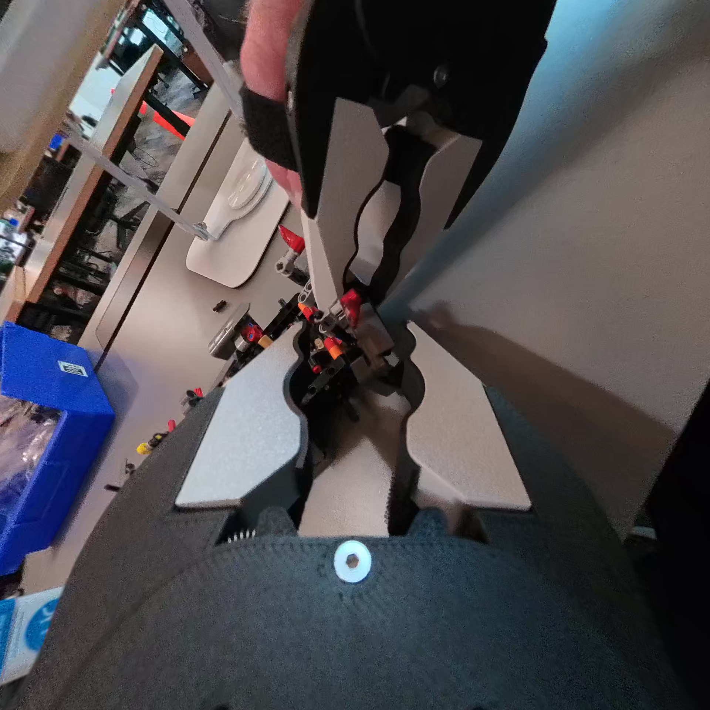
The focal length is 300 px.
Which is the more distant of the white board at <238, 238> and pixel <13, 276>? Answer: pixel <13, 276>
what depth is the blue bin at <50, 403> at
(in mm) Just the number. Answer: 318
From where this photo was taken, how far away is pixel <595, 542> (mm)? Just the number. Answer: 55
The white board at <238, 238> to the blue bin at <50, 403>, how far (mm)? Just the number. Answer: 267
